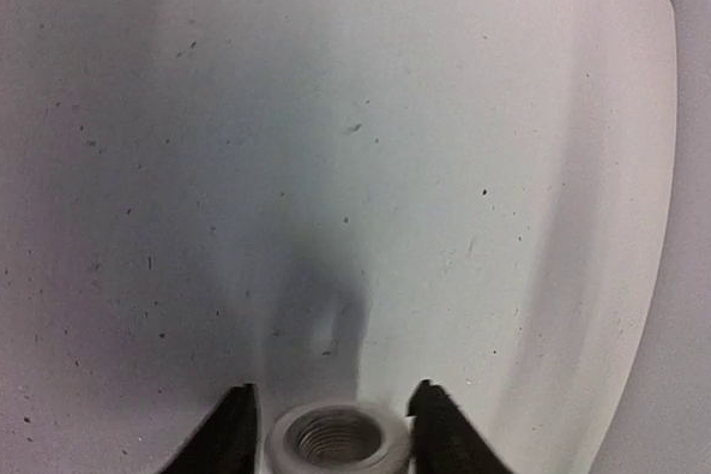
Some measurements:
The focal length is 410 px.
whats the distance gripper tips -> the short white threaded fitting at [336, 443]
~0.019 meters.

